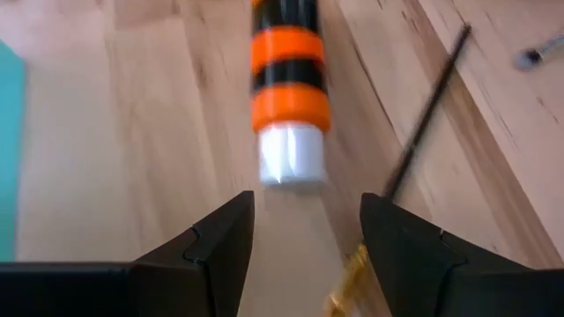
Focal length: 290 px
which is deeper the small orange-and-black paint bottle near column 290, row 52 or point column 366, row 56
point column 366, row 56

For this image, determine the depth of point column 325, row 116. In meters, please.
0.114

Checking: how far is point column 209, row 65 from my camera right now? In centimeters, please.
15.3

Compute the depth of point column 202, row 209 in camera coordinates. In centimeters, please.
12.9

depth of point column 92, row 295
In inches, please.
1.4

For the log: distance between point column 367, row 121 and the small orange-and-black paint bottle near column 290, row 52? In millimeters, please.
53

